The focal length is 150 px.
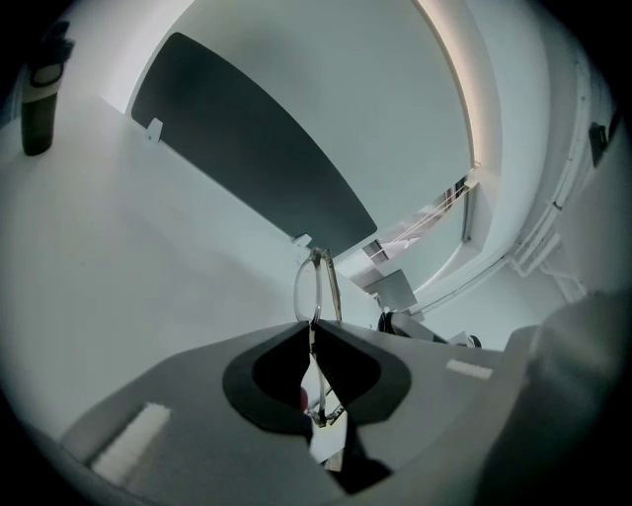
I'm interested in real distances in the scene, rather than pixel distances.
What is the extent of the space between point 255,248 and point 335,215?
256 mm

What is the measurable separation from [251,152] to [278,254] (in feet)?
0.900

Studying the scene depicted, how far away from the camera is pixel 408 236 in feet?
3.065

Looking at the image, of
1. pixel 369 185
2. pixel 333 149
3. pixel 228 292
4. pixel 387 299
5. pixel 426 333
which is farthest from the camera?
pixel 387 299

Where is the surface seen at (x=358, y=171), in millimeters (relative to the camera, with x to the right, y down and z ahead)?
(174, -317, 535)

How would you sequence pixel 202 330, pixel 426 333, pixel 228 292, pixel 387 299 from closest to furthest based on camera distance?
pixel 426 333, pixel 202 330, pixel 228 292, pixel 387 299

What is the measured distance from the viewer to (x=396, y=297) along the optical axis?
0.983 m

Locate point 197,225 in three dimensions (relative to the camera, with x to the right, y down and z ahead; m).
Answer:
(-0.236, -0.052, 0.254)

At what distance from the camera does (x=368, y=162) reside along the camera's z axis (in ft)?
1.678

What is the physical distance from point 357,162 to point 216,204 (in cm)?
50.2

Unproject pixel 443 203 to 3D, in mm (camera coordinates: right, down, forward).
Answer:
(854, -322, 780)

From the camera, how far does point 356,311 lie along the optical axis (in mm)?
633

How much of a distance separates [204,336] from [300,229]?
0.384 m

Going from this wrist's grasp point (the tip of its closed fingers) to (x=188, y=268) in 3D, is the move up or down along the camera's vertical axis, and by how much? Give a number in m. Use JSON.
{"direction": "up", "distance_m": 0.025}

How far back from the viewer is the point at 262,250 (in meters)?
0.371

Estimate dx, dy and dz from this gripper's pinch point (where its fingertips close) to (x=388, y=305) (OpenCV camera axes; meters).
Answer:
(0.573, 0.376, 0.959)

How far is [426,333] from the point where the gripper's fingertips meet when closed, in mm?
112

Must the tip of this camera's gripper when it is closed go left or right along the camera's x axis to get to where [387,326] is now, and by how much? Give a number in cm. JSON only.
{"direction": "right", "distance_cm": 6.7}

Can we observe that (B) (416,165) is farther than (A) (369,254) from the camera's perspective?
No

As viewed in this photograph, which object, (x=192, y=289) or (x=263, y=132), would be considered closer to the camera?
(x=192, y=289)

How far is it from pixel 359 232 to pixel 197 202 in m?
0.486

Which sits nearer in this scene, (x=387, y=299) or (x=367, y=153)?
(x=367, y=153)

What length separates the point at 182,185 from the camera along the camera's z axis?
0.825 feet

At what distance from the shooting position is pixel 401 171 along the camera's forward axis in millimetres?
540

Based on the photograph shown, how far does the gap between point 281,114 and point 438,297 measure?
1.990m

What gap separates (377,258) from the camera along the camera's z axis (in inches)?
40.83

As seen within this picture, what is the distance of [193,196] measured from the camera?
26.8 centimetres
